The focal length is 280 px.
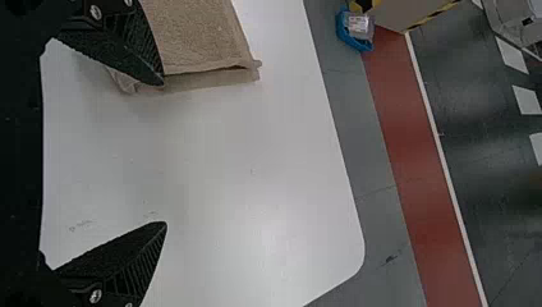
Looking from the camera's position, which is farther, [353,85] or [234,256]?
[353,85]

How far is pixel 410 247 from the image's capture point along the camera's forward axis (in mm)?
1877

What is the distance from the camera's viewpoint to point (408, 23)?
7.948 feet

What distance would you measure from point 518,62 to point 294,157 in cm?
755.3

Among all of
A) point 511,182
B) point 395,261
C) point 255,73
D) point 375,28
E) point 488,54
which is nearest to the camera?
point 255,73

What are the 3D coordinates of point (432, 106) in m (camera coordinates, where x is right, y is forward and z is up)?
(1.508, 2.639, 0.435)

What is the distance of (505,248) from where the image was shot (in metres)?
2.894

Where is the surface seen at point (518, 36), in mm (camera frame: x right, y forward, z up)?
(5037, 5709, 2399)

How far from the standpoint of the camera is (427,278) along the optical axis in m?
1.912

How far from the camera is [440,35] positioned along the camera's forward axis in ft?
10.722

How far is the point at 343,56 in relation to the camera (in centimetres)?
192.1

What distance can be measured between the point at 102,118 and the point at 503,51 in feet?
22.230

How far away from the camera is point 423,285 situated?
186.9cm

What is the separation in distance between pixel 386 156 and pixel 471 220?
4.410ft

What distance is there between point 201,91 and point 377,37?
2.380m

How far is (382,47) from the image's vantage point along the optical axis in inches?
90.84

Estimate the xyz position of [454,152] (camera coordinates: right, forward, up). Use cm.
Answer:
(175.8, 270.0, -0.5)

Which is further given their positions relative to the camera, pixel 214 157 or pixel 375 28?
pixel 375 28

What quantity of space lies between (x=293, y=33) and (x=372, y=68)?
6.336 feet

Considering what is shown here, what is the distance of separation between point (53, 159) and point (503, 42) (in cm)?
711.1

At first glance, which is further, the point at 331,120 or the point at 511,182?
the point at 511,182

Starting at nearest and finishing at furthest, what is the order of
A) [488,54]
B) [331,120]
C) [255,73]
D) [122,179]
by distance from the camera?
[122,179], [255,73], [331,120], [488,54]

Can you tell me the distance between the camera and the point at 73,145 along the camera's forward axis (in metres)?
0.216
